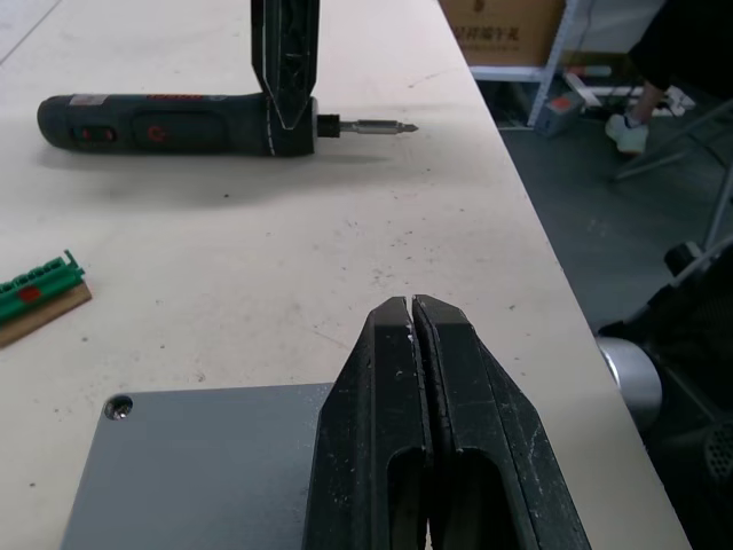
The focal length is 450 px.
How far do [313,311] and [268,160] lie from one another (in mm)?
119

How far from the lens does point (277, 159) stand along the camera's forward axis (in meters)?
0.29

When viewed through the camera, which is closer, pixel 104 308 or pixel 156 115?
pixel 104 308

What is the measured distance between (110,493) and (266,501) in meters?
0.04

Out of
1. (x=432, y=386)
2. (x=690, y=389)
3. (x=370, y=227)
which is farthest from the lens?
(x=690, y=389)

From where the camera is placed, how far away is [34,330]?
0.20 metres

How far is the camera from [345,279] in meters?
0.23

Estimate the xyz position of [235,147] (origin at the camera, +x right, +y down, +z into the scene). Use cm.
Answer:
(-7.9, -7.6, 27.3)

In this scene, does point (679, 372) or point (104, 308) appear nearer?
point (104, 308)

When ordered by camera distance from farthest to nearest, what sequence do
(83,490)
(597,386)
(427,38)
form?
(427,38)
(597,386)
(83,490)

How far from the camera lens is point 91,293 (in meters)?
0.21

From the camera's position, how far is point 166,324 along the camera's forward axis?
0.20m

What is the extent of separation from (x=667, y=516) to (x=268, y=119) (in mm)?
262

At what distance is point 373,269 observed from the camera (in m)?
0.23

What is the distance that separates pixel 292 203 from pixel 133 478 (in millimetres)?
178

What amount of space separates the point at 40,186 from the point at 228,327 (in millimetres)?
155

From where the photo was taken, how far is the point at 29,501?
154mm

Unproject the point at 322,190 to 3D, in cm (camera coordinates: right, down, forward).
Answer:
(-2.6, -4.9, 27.1)

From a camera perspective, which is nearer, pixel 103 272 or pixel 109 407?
pixel 109 407

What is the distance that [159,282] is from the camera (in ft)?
0.72

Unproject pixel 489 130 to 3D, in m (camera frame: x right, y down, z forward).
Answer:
(0.091, -0.106, 0.334)

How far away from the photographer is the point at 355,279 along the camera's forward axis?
0.753 ft

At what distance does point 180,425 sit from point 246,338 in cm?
8.6
